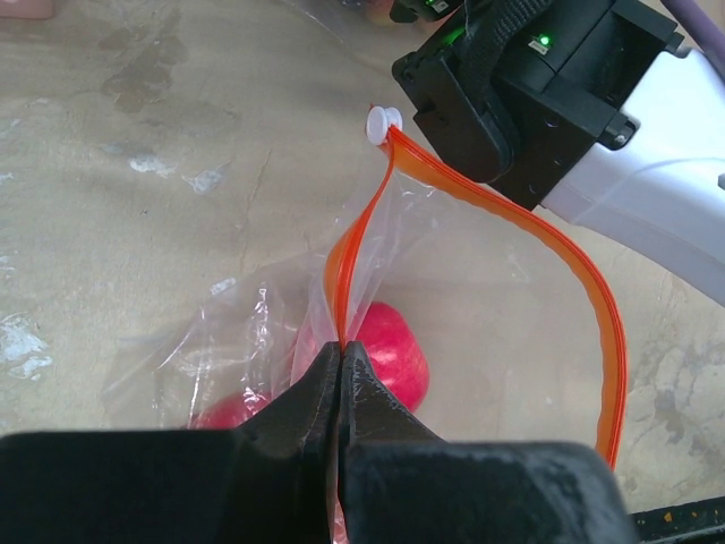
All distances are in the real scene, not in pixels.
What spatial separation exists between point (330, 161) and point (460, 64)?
0.158m

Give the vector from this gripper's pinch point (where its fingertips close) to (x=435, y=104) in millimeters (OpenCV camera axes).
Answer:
(34, -89, 18)

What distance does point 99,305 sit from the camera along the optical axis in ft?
0.817

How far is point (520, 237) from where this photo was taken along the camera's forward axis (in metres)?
0.341

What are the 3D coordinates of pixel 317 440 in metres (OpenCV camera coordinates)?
(-0.008, 0.027, 0.071)

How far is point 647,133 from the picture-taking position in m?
0.147

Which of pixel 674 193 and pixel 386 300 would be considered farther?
pixel 386 300

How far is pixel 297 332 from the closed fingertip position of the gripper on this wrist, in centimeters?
14.0

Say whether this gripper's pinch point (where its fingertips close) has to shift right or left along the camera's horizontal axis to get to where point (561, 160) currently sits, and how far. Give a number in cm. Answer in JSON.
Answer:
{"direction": "right", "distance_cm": 7.9}

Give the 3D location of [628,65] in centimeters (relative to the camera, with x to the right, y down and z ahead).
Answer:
(9.8, -7.9, 16.4)

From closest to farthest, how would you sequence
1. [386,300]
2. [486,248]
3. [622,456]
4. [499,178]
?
[499,178], [386,300], [486,248], [622,456]

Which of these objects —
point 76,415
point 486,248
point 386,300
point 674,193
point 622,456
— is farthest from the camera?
point 622,456

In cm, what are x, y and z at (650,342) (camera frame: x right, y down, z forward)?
(24.3, 5.8, 37.6)

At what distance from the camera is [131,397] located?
25.1cm

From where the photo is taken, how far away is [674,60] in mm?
155

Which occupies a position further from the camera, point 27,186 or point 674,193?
point 27,186

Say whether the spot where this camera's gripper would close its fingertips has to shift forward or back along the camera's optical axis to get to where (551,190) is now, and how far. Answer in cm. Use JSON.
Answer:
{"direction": "forward", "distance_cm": 3.0}

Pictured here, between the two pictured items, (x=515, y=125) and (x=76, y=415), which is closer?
(x=515, y=125)

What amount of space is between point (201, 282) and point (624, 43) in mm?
241

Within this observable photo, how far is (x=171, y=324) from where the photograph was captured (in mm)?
260

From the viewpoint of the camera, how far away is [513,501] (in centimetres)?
3.0

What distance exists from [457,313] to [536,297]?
0.071 m

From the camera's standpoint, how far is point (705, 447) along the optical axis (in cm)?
38.8

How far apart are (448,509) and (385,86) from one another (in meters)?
0.322

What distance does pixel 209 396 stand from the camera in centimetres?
26.4

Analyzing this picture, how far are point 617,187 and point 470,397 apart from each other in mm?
200

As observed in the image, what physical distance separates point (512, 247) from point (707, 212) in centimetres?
18.9
